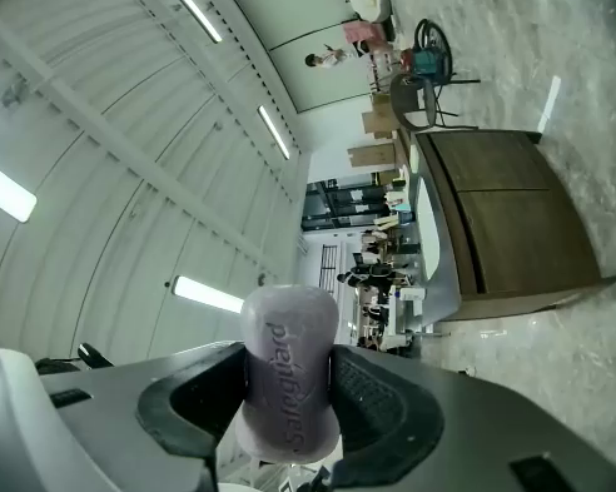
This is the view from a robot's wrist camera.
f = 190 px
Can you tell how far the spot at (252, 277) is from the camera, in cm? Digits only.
295
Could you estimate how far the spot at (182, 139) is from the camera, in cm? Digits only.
178
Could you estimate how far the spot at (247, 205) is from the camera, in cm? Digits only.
295
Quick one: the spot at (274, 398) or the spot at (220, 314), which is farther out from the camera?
spot at (220, 314)
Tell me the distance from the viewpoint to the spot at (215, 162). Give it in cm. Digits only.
231
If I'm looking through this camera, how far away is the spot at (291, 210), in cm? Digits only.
448
